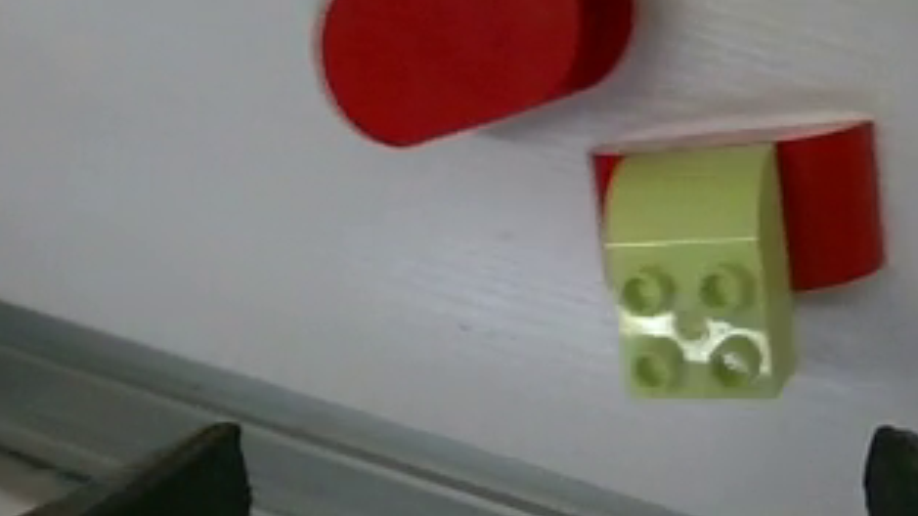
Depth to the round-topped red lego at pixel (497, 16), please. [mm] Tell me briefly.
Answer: That's 230 millimetres.
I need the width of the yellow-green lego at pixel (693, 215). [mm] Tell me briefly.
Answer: Approximately 35 millimetres.
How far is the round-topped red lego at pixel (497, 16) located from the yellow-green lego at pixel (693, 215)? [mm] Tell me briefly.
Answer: It's about 56 millimetres.
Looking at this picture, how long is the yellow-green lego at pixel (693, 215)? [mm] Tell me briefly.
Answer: Roughly 50 millimetres.
